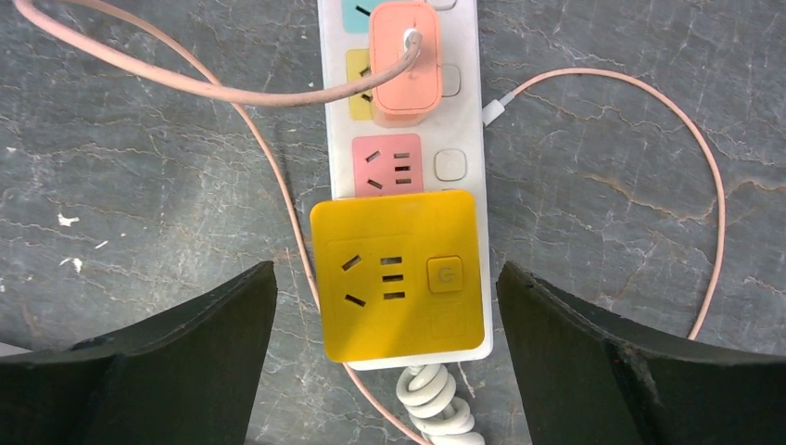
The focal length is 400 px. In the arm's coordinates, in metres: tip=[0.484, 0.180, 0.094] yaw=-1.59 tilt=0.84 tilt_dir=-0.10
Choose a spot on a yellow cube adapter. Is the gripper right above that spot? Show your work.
Yellow cube adapter: at (397, 257)
Spot straight below the gripper: (386, 268)
Offset right in the picture ~ 0.004 m
Offset up in the picture ~ 0.005 m
Picture right, in the arm's axes = (cos(yaw), sin(yaw)) = (cos(-1.59), sin(-1.59)) = (-0.019, -1.000)
Picture up, in the arm's axes = (-sin(yaw), cos(yaw)) = (1.000, -0.019)
Move = offset right * picture right + offset up * picture up = 0.004 * (-0.019, -1.000) + 0.005 * (1.000, -0.019) = (0.005, -0.004) m
Goal = tip + move = (0.484, 0.180) + (0.005, -0.004) = (0.489, 0.176) m
Length of the move = sqrt(0.005**2 + (-0.004)**2) = 0.006 m
Lined up (within 0.02 m)? 0.006 < 0.02, so yes
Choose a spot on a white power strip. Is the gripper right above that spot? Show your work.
White power strip: at (449, 132)
Spot straight below the gripper: (386, 268)
Offset right in the picture ~ 0.035 m
Offset up in the picture ~ 0.060 m
Picture right, in the arm's axes = (cos(yaw), sin(yaw)) = (cos(-1.59), sin(-1.59)) = (-0.019, -1.000)
Picture up, in the arm's axes = (-sin(yaw), cos(yaw)) = (1.000, -0.019)
Move = offset right * picture right + offset up * picture up = 0.035 * (-0.019, -1.000) + 0.060 * (1.000, -0.019) = (0.059, -0.036) m
Goal = tip + move = (0.484, 0.180) + (0.059, -0.036) = (0.543, 0.144) m
Length of the move = sqrt(0.059**2 + (-0.036)**2) = 0.069 m
Lined up (within 0.02 m)? 0.069 >= 0.02, so no
